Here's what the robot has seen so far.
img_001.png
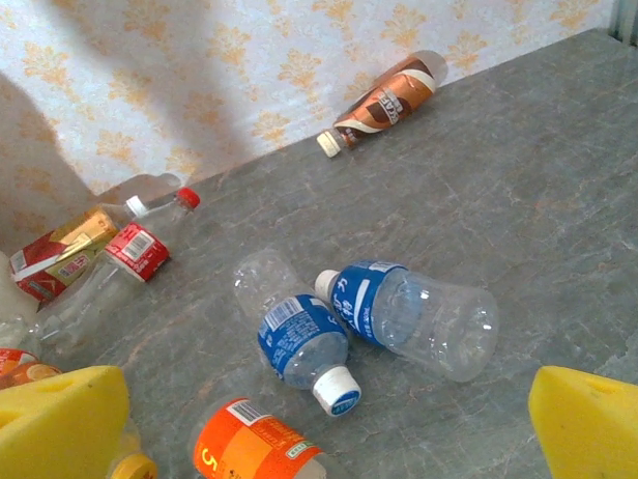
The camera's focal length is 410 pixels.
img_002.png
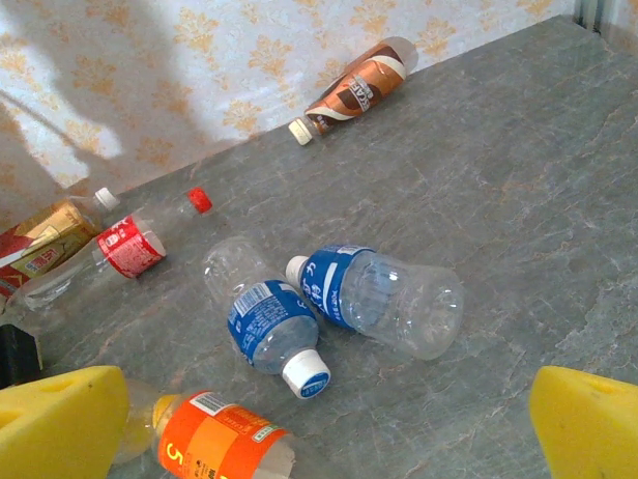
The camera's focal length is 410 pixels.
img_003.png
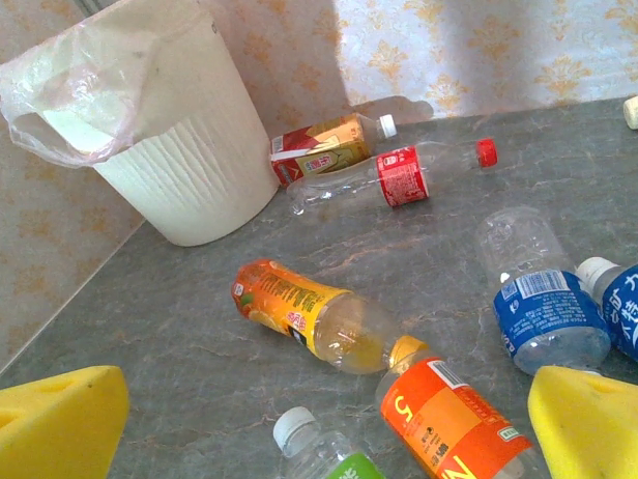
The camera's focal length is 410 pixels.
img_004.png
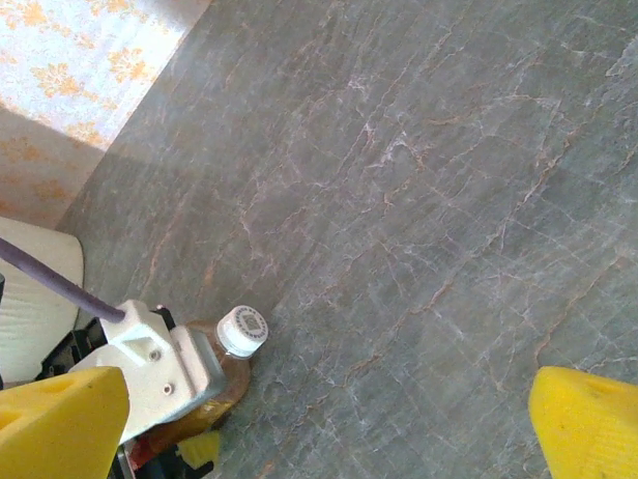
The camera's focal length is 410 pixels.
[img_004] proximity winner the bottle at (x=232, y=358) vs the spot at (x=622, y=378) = spot at (x=622, y=378)
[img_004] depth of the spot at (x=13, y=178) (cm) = 64
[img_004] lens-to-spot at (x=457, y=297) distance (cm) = 21
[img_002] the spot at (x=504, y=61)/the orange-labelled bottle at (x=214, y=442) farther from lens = spot at (x=504, y=61)
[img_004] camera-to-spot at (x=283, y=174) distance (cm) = 33
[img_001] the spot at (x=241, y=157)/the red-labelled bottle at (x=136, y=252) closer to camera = red-labelled bottle at (x=136, y=252)
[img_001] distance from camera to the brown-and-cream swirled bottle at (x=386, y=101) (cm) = 50
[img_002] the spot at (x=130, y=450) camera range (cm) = 33
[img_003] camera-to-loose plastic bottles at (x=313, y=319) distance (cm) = 33
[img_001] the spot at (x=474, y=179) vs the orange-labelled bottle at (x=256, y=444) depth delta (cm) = 16
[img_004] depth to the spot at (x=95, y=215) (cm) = 60
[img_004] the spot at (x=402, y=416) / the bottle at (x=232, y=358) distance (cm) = 12
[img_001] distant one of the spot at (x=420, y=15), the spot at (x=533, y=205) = spot at (x=420, y=15)
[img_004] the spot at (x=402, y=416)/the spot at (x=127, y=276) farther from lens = spot at (x=127, y=276)
